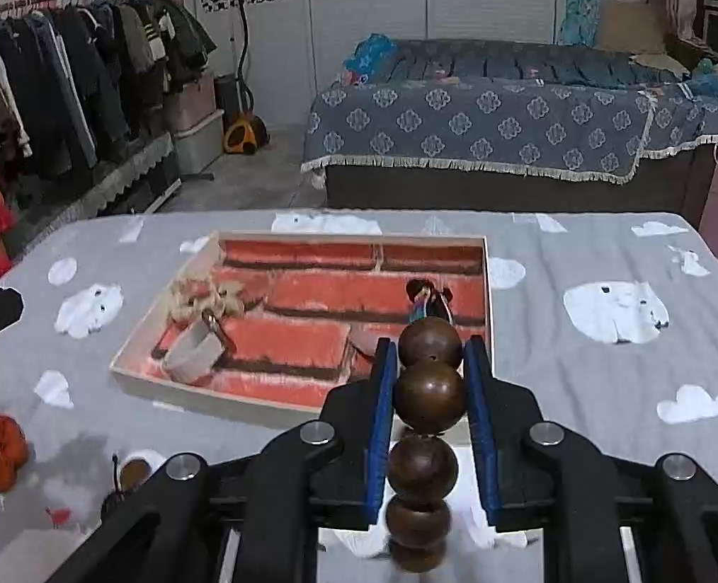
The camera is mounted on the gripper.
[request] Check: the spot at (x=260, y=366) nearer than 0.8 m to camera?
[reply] Yes
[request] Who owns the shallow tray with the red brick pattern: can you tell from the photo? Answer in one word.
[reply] Unknown
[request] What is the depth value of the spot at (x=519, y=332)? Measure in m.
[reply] 0.380 m
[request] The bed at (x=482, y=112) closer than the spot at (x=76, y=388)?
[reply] No
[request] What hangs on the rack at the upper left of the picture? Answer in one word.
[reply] Clothes
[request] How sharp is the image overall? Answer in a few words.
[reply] Somewhat soft and grainy
